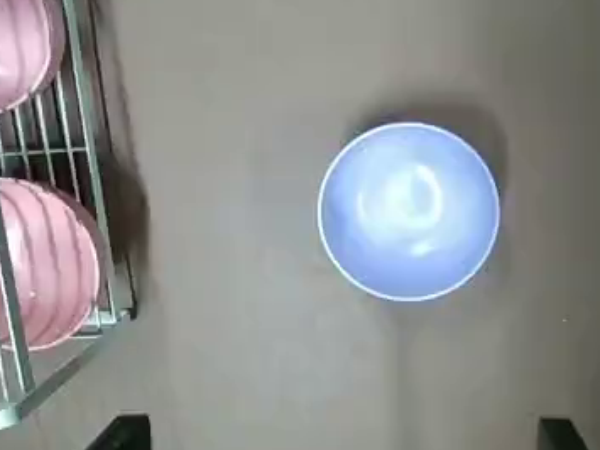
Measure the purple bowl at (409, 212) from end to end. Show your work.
Actual size ≈ 13.7 cm
Edge pixels: (318, 212), (501, 212)
Size in pixels = 501 − 318 = 183 px
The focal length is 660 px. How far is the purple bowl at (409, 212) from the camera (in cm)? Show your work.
Distance from the camera = focal length × actual size ÷ size in pixels = 660 × 13.7 ÷ 183 = 49.4 cm
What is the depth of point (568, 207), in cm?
53.9
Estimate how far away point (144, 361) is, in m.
0.576
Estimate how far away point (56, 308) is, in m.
0.488
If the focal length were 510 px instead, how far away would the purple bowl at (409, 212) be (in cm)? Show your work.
Distance from the camera = focal length × actual size ÷ size in pixels = 510 × 13.7 ÷ 183 = 38.2 cm
